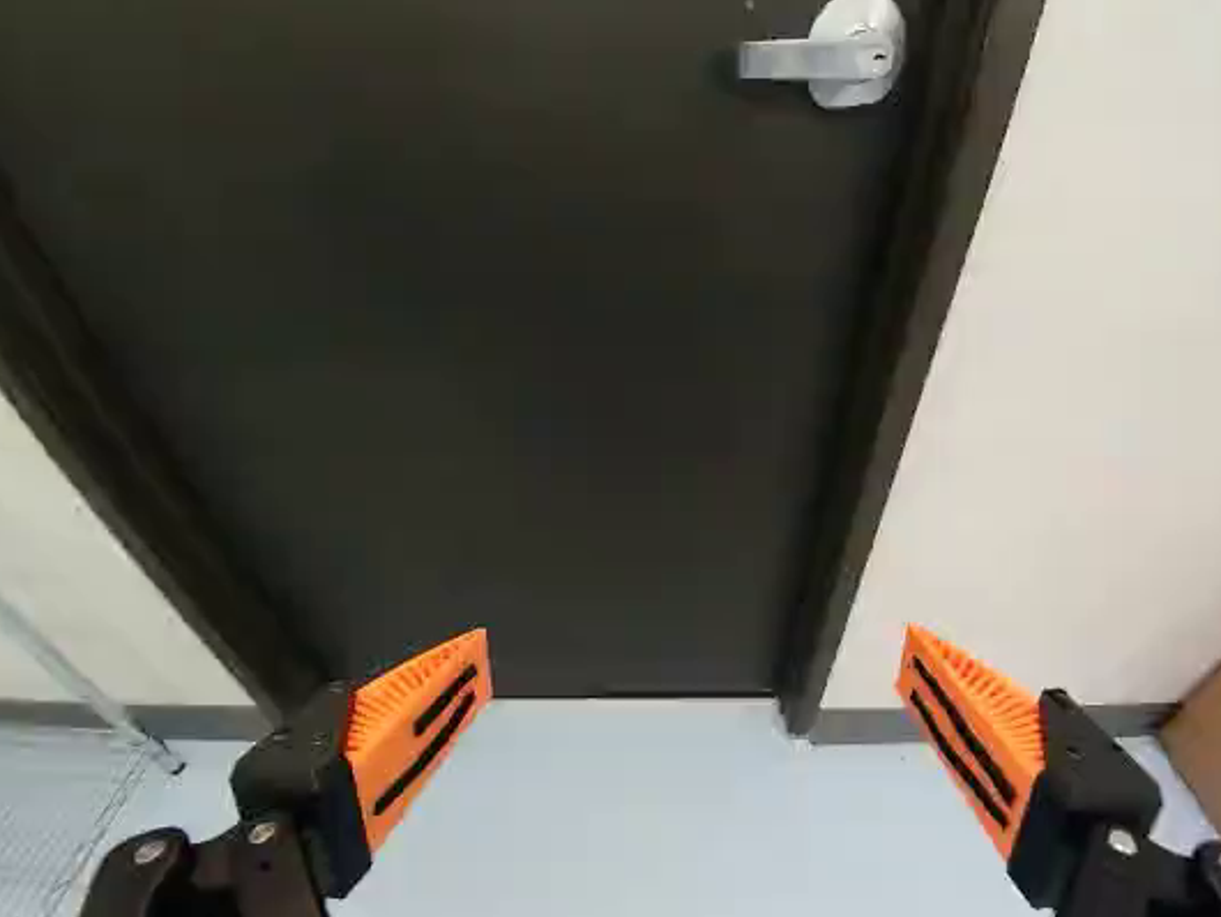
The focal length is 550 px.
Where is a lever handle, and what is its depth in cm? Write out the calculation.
Position in the image: (828, 51)
Edges: (738, 49), (904, 49)
Span in the image = 904 - 738 = 166 px
True span ≈ 13.7 cm
Distance from the camera = focal length * true span / span in the image = 550 * 13.7 / 166 = 45.4 cm
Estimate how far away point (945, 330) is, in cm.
56.2
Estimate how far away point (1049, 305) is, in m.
0.550
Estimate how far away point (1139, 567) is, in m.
0.800
